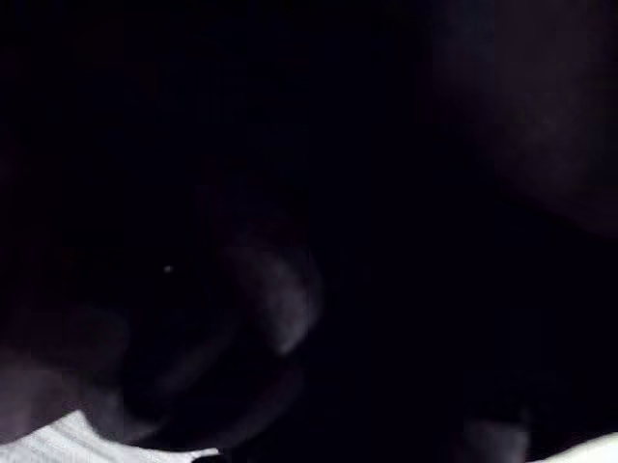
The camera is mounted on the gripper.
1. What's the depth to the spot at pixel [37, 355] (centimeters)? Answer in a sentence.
Seen from the camera, the spot at pixel [37, 355] lies at a depth of 5.3 centimeters.
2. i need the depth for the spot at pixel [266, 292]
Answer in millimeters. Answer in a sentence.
From the viewpoint of this photo, the spot at pixel [266, 292] is 59 millimeters away.
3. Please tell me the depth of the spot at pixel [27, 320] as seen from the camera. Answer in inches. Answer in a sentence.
Along the camera's viewing axis, the spot at pixel [27, 320] is 2.1 inches out.
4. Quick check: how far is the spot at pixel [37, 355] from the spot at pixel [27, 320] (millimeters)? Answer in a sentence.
The spot at pixel [37, 355] and the spot at pixel [27, 320] sit about 7 millimeters from each other.
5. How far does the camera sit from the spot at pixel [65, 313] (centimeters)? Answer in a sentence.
The z-distance from the camera to the spot at pixel [65, 313] is 5.4 centimeters.
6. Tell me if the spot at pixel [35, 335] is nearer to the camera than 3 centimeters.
No
